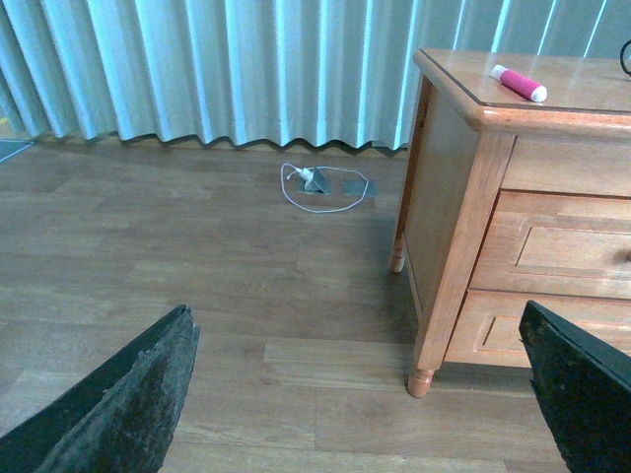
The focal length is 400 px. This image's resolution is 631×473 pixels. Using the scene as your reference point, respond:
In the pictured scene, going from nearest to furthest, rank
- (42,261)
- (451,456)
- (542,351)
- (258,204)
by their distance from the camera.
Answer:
(542,351), (451,456), (42,261), (258,204)

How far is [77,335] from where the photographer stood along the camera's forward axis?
2.633 ft

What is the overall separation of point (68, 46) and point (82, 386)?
1832 mm

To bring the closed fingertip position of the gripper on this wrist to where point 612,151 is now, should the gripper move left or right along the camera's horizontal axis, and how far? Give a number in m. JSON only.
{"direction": "right", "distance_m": 0.306}

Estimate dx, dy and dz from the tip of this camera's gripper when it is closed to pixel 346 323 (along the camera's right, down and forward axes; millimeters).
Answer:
(57, 159, 750)

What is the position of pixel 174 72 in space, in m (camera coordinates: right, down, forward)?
(-0.554, -0.663, 1.529)

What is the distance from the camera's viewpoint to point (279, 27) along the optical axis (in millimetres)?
1408

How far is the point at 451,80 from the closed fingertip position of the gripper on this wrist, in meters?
0.473

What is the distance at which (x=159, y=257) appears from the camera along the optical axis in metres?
1.035

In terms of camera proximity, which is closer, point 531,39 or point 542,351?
point 542,351

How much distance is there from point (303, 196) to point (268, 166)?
0.305 meters

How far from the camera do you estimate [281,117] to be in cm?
161.8

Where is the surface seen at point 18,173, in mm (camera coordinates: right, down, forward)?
(-1108, -253, 1452)

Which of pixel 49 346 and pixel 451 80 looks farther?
pixel 49 346

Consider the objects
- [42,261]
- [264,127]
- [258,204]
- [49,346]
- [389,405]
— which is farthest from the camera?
[264,127]

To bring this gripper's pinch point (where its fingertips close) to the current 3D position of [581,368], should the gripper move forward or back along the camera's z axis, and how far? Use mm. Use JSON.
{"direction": "back", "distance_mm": 24}

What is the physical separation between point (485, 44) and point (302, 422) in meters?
1.432

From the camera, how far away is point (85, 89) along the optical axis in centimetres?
158.0

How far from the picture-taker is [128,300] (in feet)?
2.943

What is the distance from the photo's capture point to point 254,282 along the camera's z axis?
0.965 metres

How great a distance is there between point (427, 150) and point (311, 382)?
46.9 cm

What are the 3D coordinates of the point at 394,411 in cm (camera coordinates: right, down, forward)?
(13.7, 29.2, 67.4)

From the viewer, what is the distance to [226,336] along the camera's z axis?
0.814m

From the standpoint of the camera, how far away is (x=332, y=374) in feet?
2.419

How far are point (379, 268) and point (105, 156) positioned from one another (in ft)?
4.177

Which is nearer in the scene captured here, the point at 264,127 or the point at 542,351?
the point at 542,351

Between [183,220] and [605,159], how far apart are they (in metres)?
1.060
